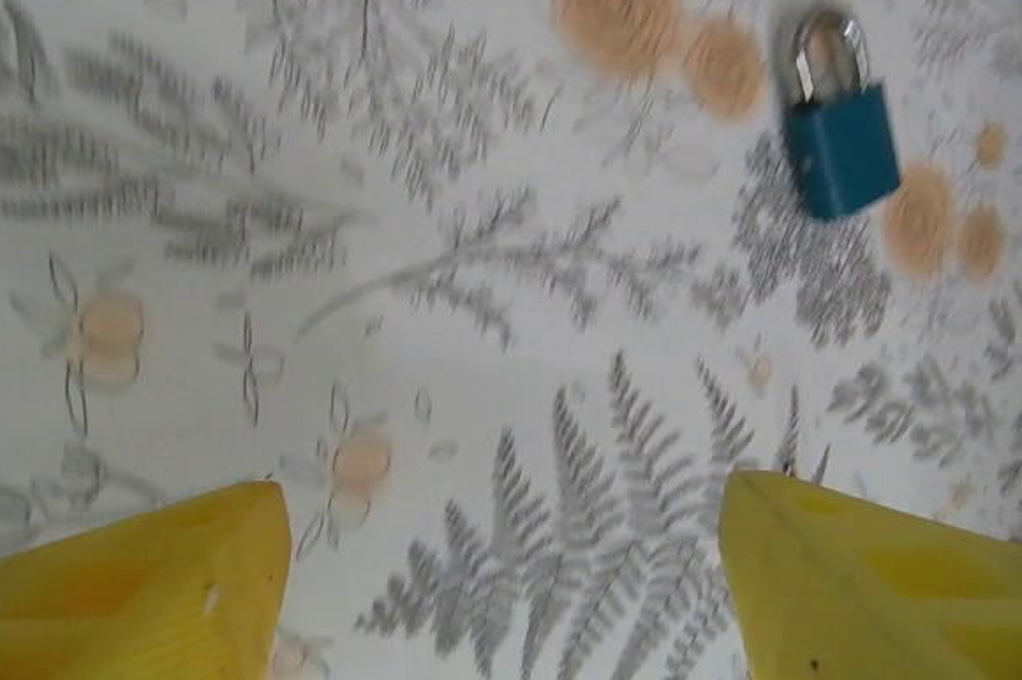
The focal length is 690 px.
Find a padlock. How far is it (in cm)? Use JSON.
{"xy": [836, 122], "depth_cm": 19.9}
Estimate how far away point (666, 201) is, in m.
0.188
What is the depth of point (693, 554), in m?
0.199
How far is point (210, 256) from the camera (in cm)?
13.4
